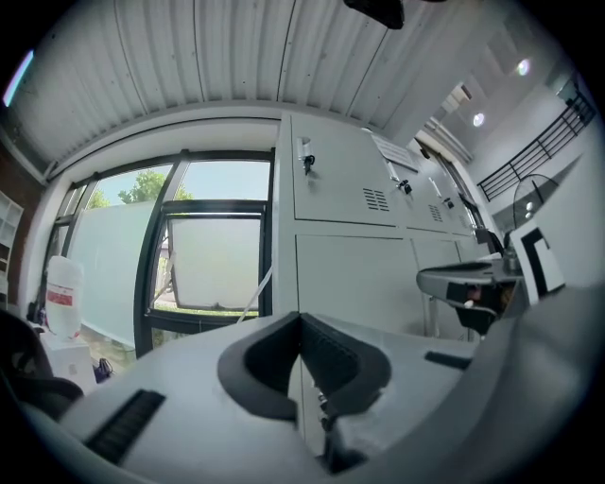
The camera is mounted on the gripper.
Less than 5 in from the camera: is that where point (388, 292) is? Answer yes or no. No
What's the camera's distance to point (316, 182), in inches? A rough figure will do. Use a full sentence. Measured from the camera, point (316, 182) is 12 in away.
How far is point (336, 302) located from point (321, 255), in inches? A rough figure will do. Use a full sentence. Taking depth into account, point (336, 302) and point (321, 255) are 3 in apart.
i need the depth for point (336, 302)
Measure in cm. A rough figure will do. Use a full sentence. The z-distance from the camera to point (336, 302) is 22 cm.
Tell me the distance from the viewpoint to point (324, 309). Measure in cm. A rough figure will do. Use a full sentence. The depth of point (324, 309) is 21 cm.
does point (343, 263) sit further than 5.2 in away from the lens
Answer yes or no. Yes
